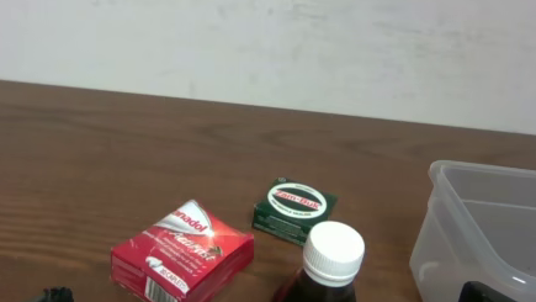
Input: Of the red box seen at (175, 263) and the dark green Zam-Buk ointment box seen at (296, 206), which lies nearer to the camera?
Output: red box
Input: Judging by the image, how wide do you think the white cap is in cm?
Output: 2.8
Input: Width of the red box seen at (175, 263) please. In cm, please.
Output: 8.2
